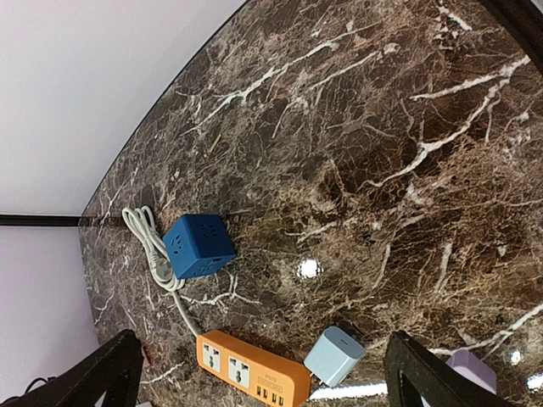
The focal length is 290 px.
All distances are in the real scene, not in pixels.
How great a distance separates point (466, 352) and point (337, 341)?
0.12m

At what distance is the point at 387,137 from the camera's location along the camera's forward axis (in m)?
0.24

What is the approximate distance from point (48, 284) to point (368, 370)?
967mm

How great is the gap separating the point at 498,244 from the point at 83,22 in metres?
0.56

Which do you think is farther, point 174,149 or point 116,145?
point 116,145

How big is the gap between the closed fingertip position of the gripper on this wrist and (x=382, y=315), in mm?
179

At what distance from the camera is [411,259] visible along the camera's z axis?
8.60 inches

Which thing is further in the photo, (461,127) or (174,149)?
(174,149)

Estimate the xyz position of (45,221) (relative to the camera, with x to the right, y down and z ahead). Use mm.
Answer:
(-754, 61, 811)

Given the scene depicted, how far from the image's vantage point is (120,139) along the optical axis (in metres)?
0.62

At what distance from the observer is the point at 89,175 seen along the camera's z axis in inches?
27.74

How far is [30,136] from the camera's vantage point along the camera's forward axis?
478mm

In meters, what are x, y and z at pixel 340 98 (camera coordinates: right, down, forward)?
(0.076, -0.103, 0.266)

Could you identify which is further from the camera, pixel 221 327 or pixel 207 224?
pixel 221 327

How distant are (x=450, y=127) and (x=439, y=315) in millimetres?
155

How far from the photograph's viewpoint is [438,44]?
20.0 centimetres

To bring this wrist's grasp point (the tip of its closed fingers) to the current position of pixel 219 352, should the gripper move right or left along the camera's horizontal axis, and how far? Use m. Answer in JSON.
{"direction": "left", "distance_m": 0.055}

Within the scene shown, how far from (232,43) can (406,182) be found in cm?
30.9

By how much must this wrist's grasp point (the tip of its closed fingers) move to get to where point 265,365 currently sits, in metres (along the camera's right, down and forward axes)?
(0.001, 0.120, 0.185)

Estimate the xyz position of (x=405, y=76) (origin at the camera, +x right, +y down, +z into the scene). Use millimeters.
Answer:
(127, -114, 223)

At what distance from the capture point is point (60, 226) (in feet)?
2.83

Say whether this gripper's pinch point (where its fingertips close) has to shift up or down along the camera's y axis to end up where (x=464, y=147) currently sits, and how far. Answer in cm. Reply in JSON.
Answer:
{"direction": "up", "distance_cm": 9.7}

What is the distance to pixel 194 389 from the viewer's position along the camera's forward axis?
40.7 centimetres

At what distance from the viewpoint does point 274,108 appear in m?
0.32

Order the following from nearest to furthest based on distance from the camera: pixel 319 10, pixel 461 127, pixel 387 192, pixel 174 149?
pixel 461 127, pixel 387 192, pixel 319 10, pixel 174 149

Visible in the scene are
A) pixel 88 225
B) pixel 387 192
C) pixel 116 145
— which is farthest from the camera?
pixel 88 225

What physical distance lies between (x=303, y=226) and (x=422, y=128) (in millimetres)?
149
